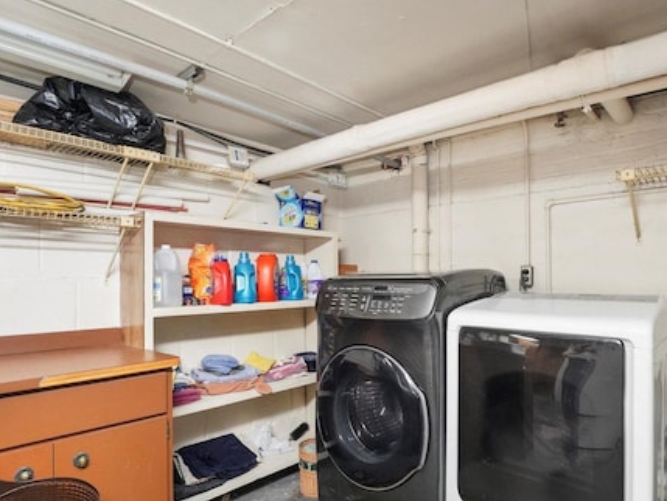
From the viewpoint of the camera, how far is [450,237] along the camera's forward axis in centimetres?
263

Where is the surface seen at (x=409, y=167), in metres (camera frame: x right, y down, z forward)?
(0.54, -0.56, 2.84)

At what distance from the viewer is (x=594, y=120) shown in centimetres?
205

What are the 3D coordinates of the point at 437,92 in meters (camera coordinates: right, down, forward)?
(0.56, -0.82, 2.19)

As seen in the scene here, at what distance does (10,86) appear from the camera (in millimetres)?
2034

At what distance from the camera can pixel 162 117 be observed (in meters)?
2.47

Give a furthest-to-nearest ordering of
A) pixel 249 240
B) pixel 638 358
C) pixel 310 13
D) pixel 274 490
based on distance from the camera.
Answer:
1. pixel 249 240
2. pixel 274 490
3. pixel 310 13
4. pixel 638 358

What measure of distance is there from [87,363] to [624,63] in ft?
7.24

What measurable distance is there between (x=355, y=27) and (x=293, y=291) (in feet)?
5.00

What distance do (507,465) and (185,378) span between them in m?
1.62

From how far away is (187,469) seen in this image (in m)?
2.20

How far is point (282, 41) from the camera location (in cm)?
179

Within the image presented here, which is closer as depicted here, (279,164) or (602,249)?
(602,249)

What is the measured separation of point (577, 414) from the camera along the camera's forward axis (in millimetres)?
1244

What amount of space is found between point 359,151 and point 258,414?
1.83 meters

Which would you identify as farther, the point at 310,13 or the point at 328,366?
the point at 328,366

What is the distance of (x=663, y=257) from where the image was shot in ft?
5.87

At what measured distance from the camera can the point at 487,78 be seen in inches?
79.1

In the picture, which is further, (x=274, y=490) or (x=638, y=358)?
(x=274, y=490)

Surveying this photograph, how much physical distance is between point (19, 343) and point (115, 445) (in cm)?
77

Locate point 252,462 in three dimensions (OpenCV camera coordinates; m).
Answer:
(-0.46, 1.23, 2.36)

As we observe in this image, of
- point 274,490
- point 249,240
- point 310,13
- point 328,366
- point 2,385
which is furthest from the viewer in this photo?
point 249,240

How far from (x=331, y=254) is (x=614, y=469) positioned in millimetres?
2025
